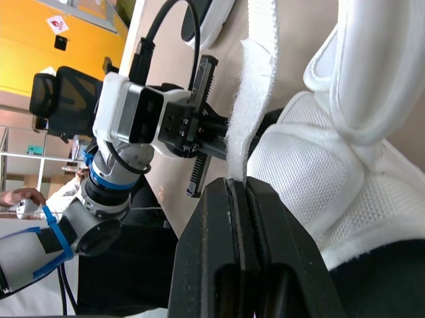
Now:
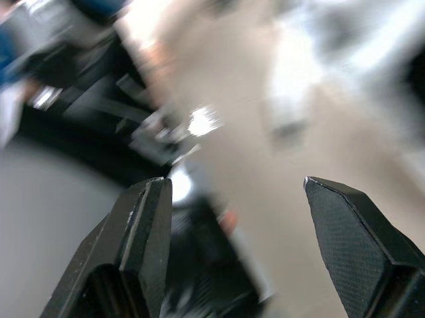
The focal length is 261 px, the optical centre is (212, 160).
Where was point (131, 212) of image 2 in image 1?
on the gripper
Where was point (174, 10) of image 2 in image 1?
[167, 166]
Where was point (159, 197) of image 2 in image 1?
on the gripper
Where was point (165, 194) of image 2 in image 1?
on the gripper
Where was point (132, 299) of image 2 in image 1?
on the gripper
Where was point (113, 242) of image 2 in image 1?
on the gripper
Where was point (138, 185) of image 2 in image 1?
on the gripper
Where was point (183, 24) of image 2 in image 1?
[175, 179]
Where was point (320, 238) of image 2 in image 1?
on the gripper
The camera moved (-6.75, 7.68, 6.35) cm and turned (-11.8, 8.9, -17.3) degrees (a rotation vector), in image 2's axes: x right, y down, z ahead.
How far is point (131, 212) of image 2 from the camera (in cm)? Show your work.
In image 1: it moves with the camera, so can't triangulate
Depth by eye ≈ 6.8 cm
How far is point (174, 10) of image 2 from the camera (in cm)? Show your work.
In image 1: (167, 166)
Lens distortion: small
Without the rotation = (167, 166) rotated by (11.8, -8.9, 17.3) degrees = (131, 91)
Parallax in y = 91 - 10 = 81 px
Pixels from centre = 91 - 160 = -69 px
Depth = (focal length × move down - pixels from centre × move ahead) / parallax = (261 × 7.68 - (-69) × 6.35) / 81 = (2004.48 - (-438.15)) / 81 = 2442.63 / 81 = 30.2 cm
